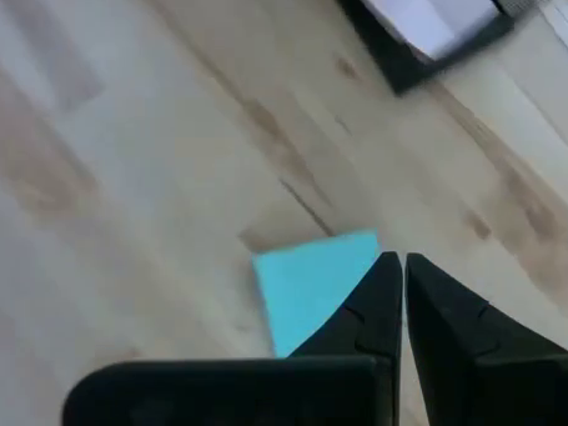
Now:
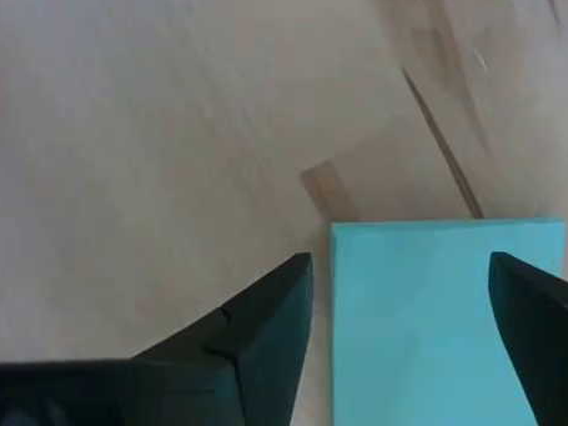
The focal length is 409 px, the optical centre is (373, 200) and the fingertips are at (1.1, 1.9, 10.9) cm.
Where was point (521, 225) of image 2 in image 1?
[352, 237]
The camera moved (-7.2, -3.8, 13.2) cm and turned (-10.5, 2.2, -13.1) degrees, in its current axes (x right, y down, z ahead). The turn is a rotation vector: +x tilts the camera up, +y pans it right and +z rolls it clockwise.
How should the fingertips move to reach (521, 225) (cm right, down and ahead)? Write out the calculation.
Match in image 1: (352, 237)
Lens distortion: small
Corrected for the turn = (352, 237) rotated by (10.5, -2.2, 13.1) degrees = (337, 155)
Disparity in x = 337 − 521 = -184 px
Pixels from centre = 337 − 373 = -36 px
Depth = (focal length × move right − pixels from centre × move ahead) ÷ disparity = (409 × (-7.2) − (-36) × 13.2) ÷ (-184) = (-2944.8 − (-475.2)) ÷ (-184) = -2469.6 ÷ (-184) = 13.4 cm
Right of the camera = (x − centre x) × depth ÷ focal length = (521 − 373) × 13.4 ÷ 409 = 4.8 cm
Down from the camera = (y − centre y) × depth ÷ focal length = (225 − 200) × 13.4 ÷ 409 = 0.8 cm
Offset = (right, down, depth) − fingertips = (4.8, 0.8, 13.4) − (1.1, 1.9, 10.9) = (3.7, -1.1, 2.5) cm
Between the fingers? no
